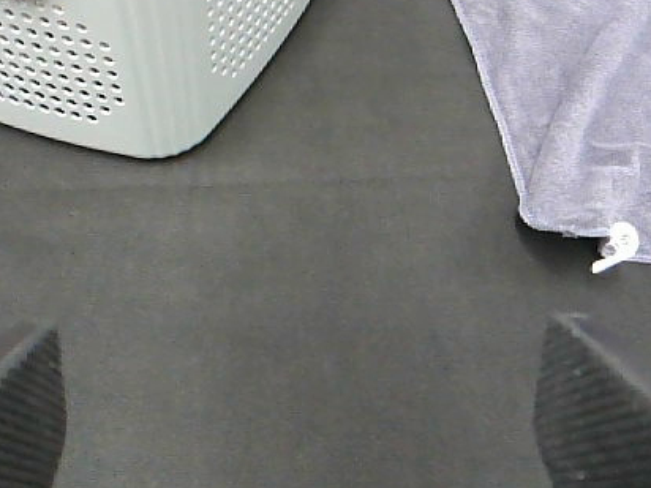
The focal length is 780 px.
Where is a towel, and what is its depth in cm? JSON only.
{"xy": [643, 62], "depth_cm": 55.6}
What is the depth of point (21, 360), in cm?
10.2
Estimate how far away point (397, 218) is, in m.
0.46
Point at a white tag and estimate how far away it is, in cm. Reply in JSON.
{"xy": [620, 247], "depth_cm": 41.0}
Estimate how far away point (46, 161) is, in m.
0.49
